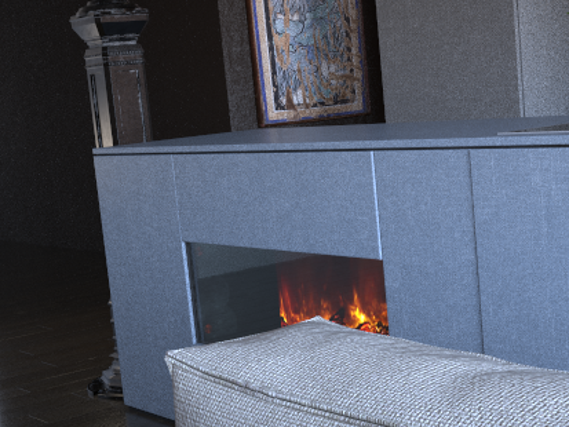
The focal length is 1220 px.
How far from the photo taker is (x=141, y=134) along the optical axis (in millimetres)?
4155

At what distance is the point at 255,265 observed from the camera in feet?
10.6

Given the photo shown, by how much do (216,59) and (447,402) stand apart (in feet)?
18.2

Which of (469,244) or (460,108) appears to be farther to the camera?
(460,108)

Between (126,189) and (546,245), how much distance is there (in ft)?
5.51

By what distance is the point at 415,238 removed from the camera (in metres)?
2.66

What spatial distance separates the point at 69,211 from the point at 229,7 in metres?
2.43

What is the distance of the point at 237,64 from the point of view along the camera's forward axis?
668 centimetres

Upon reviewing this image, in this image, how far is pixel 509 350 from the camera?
2.47m

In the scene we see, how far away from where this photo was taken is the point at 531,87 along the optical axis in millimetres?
5499

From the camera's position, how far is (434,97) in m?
5.92

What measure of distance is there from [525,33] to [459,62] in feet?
1.28

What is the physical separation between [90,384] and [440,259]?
2.01 meters

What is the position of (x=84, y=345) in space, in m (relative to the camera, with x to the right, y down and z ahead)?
(-0.83, 0.55, 5.05)

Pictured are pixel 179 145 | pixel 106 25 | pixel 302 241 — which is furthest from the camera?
pixel 106 25

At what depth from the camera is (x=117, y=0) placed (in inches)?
161

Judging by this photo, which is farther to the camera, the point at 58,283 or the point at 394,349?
the point at 58,283

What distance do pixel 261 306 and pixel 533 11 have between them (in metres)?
2.80

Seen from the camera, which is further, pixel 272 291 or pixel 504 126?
pixel 272 291

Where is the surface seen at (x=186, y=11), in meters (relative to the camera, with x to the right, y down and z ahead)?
(-0.54, -1.11, 6.86)

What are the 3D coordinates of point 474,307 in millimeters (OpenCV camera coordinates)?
(398, 197, 2537)

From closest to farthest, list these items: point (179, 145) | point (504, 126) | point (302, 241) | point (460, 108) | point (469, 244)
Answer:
point (469, 244) → point (504, 126) → point (302, 241) → point (179, 145) → point (460, 108)

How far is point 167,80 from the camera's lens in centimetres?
714
